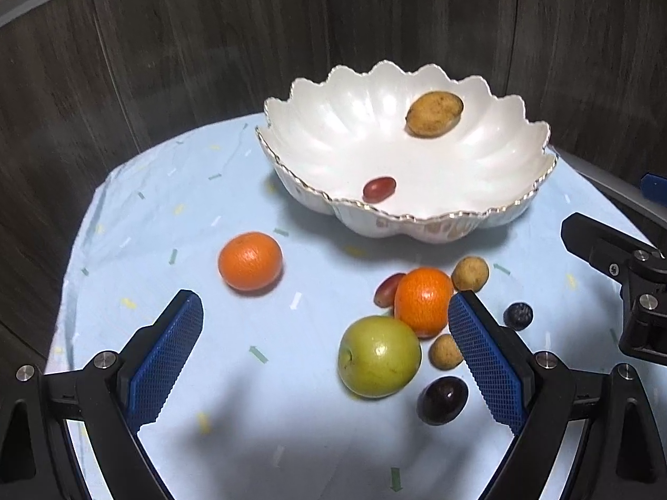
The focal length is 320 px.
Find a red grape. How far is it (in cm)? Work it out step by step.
Position in the image: (378, 188)
Edge pixels: (362, 196), (396, 183)
Span in the image = √((396 − 362)² + (196 − 183)²) = 36 px
Physical span ≈ 3.4 cm
Depth = focal length × physical span / span in the image = 320 × 3.4 / 36 = 30.2 cm
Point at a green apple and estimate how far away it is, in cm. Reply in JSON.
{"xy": [378, 356], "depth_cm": 14.9}
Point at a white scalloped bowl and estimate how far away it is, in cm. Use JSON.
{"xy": [329, 120], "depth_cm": 37.5}
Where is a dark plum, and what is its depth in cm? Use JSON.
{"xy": [442, 399], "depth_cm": 14.3}
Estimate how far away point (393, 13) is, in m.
0.502
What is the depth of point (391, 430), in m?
0.150
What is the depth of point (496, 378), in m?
0.070
